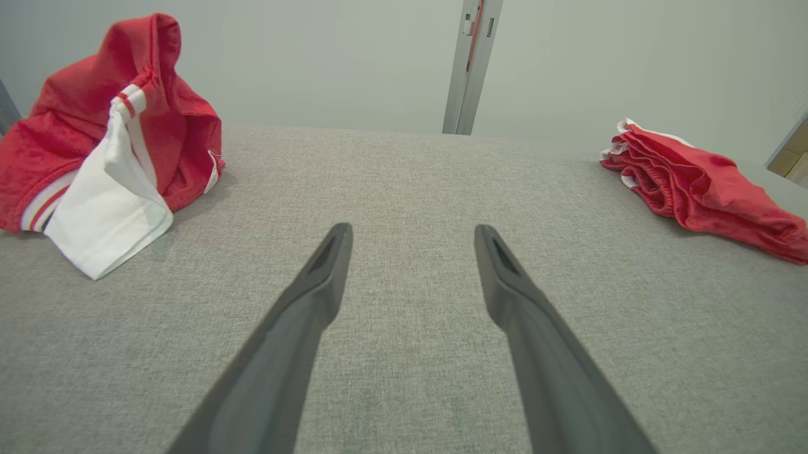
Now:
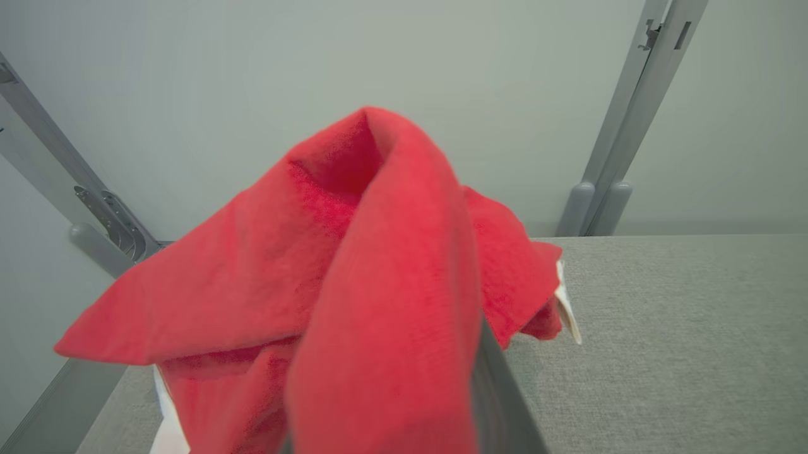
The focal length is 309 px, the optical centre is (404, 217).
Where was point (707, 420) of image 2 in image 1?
[432, 162]
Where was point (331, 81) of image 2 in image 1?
[242, 30]
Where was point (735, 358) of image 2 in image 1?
[460, 150]
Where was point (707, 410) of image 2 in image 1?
[434, 160]
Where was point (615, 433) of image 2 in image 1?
[380, 164]
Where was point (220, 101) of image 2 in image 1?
hidden
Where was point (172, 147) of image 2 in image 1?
hidden
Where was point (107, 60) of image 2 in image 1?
out of view
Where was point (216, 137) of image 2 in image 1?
hidden
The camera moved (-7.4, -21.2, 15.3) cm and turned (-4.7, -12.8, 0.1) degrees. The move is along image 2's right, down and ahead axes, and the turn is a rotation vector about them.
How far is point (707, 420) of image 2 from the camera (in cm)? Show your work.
In image 1: (432, 162)
Lens distortion: too large to triangulate
Depth by eye ≈ 17.2 cm
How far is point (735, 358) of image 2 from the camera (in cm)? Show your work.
In image 1: (460, 150)
Lens distortion: too large to triangulate
Depth by eye ≈ 19.9 cm
